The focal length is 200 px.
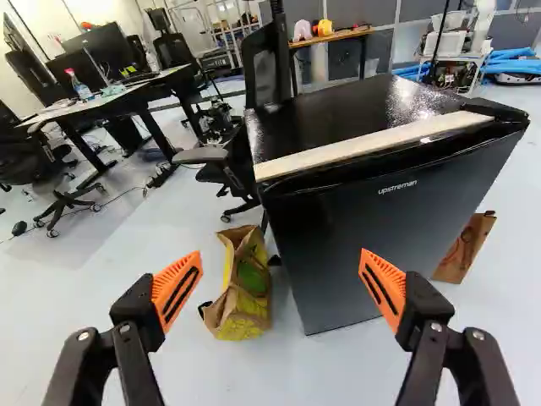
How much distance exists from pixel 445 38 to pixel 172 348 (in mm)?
3243

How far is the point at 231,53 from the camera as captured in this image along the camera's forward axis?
496.3cm

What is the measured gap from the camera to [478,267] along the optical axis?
902mm

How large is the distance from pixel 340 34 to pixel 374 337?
111.03 inches

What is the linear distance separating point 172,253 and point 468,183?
1469 mm

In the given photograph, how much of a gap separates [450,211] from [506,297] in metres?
0.772

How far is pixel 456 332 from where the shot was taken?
4.17 inches

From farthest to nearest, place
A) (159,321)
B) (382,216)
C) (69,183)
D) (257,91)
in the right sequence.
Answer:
1. (69,183)
2. (257,91)
3. (382,216)
4. (159,321)

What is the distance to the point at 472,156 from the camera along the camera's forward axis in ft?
1.089

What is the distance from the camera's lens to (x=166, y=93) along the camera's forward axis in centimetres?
182.4

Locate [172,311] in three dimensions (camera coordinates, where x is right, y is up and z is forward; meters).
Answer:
(-0.072, -0.067, 0.134)

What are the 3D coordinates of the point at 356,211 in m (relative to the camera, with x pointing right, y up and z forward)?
(0.142, 0.001, 0.370)

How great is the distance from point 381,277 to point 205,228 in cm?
143.1

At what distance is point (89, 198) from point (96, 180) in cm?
43.3

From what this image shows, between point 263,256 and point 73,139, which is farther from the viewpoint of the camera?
point 73,139

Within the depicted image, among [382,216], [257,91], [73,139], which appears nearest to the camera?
[382,216]

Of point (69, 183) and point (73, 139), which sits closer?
point (73, 139)

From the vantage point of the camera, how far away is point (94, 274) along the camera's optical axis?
1.328 metres

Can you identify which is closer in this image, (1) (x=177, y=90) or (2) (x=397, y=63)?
(1) (x=177, y=90)

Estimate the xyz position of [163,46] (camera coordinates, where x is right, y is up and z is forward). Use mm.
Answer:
(-1156, 1660, 1960)

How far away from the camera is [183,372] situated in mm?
835

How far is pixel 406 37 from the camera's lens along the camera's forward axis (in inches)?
94.60

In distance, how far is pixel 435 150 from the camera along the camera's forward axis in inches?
12.60
